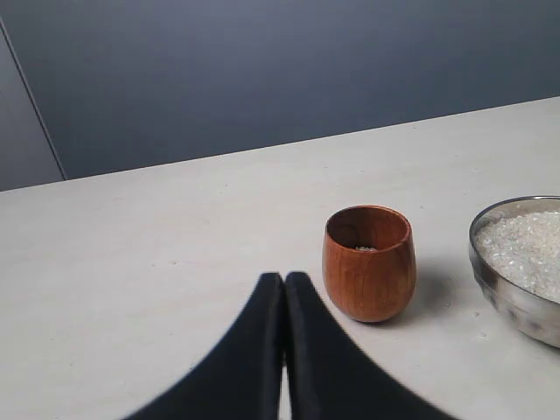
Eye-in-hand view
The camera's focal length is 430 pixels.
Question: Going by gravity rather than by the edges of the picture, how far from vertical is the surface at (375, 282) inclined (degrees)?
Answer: 4 deg

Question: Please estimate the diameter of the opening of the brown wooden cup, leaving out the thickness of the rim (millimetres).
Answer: 66 millimeters

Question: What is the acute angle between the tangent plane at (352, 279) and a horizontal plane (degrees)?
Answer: 87 deg

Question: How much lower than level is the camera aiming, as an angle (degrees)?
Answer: 31 deg

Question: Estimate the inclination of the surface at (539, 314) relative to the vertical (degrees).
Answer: 9 deg

